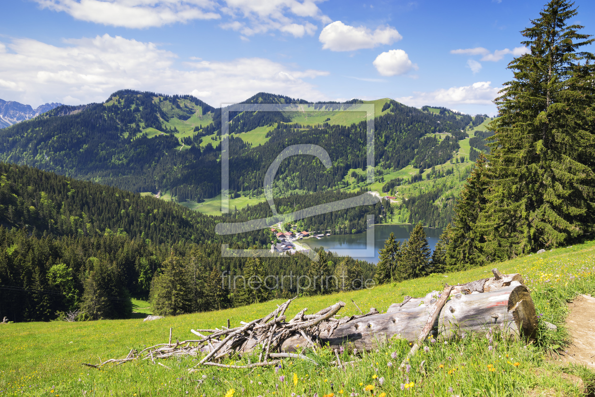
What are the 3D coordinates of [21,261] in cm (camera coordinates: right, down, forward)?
(-6051, 1380, 5947)

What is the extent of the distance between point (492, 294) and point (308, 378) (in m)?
3.51

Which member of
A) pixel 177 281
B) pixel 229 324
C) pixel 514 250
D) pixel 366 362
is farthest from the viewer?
pixel 177 281

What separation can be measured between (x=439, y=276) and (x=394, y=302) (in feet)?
37.3

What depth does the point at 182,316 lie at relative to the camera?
29.0m

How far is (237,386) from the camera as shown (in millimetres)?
4809

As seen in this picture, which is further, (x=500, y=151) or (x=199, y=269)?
(x=199, y=269)

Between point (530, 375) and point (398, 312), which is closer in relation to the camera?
point (530, 375)

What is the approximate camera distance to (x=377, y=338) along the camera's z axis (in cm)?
554

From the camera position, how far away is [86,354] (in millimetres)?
16766

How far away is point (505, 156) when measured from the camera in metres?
22.8

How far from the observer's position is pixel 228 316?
72.7 feet

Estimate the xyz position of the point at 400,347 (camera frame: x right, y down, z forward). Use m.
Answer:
(1.86, 2.68, 4.89)

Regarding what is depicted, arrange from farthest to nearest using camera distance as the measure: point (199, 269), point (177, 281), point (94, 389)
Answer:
point (199, 269) > point (177, 281) > point (94, 389)

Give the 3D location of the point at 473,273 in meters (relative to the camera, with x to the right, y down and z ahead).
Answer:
(13.15, 5.63, 20.31)

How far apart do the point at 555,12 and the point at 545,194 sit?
1401 centimetres

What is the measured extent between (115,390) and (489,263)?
31.4 m

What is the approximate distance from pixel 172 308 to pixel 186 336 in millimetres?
34240

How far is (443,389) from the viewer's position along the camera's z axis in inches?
131

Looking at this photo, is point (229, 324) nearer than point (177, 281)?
Yes

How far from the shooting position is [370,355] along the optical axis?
5.04 metres

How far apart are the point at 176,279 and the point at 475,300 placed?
49.8 metres

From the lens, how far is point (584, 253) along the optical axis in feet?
55.5
